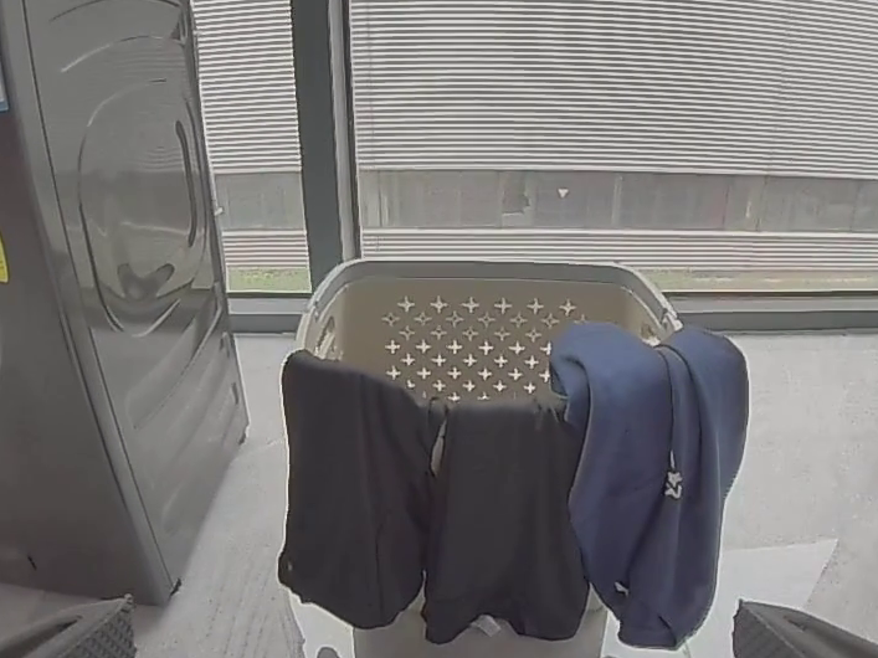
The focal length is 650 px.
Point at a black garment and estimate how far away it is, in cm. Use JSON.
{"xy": [360, 435], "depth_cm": 55.3}
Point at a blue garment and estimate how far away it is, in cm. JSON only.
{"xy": [658, 415], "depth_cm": 51.7}
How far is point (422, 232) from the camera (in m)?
1.325
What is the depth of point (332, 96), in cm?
105.0
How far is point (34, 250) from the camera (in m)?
0.490
